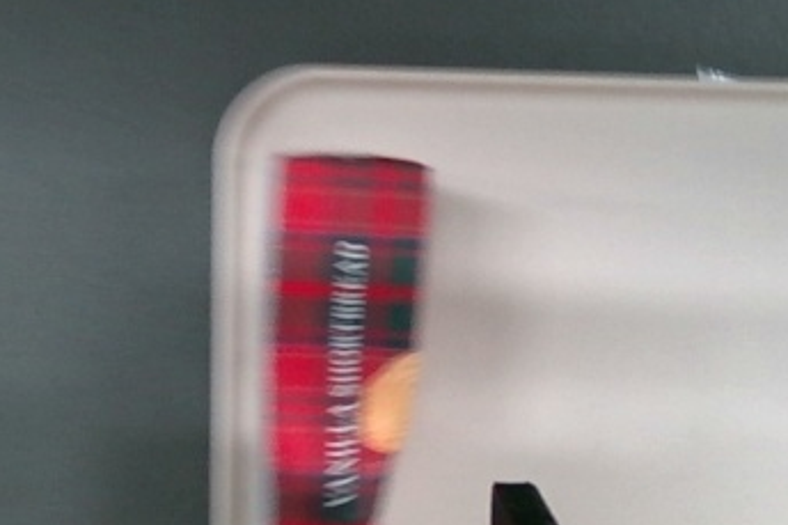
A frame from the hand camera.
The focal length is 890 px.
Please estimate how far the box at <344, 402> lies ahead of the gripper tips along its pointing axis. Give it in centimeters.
That'd be 6.6 centimeters.
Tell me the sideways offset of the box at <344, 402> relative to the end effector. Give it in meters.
0.027 meters to the right.
